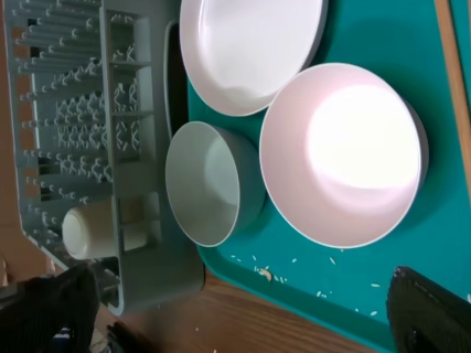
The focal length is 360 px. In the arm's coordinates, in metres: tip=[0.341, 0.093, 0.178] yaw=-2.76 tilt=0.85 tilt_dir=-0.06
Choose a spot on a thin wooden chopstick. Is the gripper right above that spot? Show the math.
Thin wooden chopstick: pixel (470, 161)
Going straight down, the gripper lands at: (451, 189)
Gap right in the picture ≈ 0.010 m
Gap up in the picture ≈ 0.019 m
Picture right, in the arm's axes = (cos(yaw), sin(yaw)) = (cos(-2.76), sin(-2.76)) = (-0.928, -0.372)
Picture up, in the arm's axes = (-sin(yaw), cos(yaw)) = (0.372, -0.928)
Move = gap right · picture right + gap up · picture up = 0.010 · (-0.928, -0.372) + 0.019 · (0.372, -0.928) = (-0.002, -0.021) m
Goal = tip + move = (0.341, 0.093) + (-0.002, -0.021) = (0.339, 0.072) m
Distance to move = √((-0.002)² + (-0.021)²) = 0.021 m
Lined up (within 0.02 m)? 0.021 ≥ 0.02, so no
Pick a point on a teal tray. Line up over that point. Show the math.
Teal tray: pixel (382, 33)
Going straight down, the gripper lands at: (451, 189)
Gap right in the picture ≈ -0.050 m
Gap up in the picture ≈ 0.102 m
Picture right, in the arm's axes = (cos(yaw), sin(yaw)) = (cos(-2.76), sin(-2.76)) = (-0.928, -0.372)
Picture up, in the arm's axes = (-sin(yaw), cos(yaw)) = (0.372, -0.928)
Move = gap right · picture right + gap up · picture up = -0.050 · (-0.928, -0.372) + 0.102 · (0.372, -0.928) = (0.084, -0.076) m
Goal = tip + move = (0.341, 0.093) + (0.084, -0.076) = (0.425, 0.017) m
Distance to move = √(0.084² + (-0.076)²) = 0.113 m
Lined up to begin with (within 0.02 m)? 0.113 ≥ 0.02, so no
